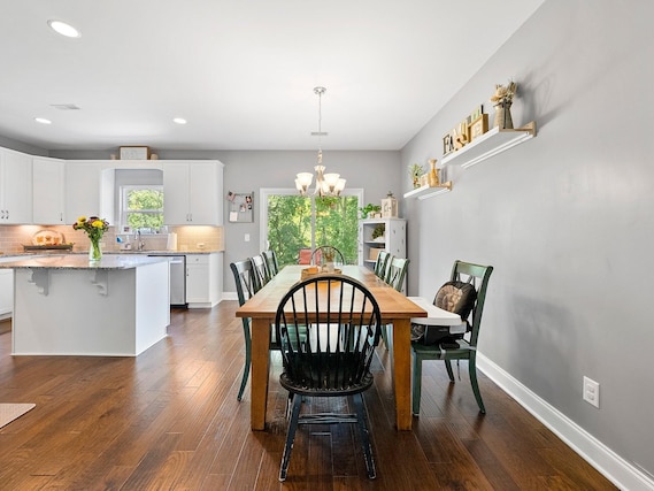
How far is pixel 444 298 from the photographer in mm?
2739

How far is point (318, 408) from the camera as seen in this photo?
2576 mm

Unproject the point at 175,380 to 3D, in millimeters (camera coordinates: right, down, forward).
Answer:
(-1141, 1010, 3066)

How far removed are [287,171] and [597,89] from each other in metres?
5.16

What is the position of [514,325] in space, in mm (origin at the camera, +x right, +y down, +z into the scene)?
(1317, 566, 2902)

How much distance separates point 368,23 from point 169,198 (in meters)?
4.54

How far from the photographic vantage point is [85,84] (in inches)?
151

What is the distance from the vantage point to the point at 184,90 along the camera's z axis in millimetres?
4002

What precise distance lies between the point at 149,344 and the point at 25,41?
272 cm

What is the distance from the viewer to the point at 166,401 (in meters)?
2.66

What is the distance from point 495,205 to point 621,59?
1455 millimetres

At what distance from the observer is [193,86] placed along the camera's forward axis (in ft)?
12.8

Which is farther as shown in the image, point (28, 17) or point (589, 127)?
point (28, 17)

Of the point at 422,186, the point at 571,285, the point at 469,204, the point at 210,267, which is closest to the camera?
the point at 571,285

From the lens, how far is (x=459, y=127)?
3.61 m

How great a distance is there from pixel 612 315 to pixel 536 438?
81 cm

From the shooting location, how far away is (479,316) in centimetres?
251

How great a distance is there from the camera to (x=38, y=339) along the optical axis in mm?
3703

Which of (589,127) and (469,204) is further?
(469,204)

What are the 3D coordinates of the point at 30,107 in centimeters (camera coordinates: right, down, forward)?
(-331, -154, 453)

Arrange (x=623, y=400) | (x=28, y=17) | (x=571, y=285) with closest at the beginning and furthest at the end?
(x=623, y=400) < (x=571, y=285) < (x=28, y=17)

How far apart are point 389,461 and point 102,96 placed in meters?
4.24

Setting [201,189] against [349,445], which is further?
[201,189]
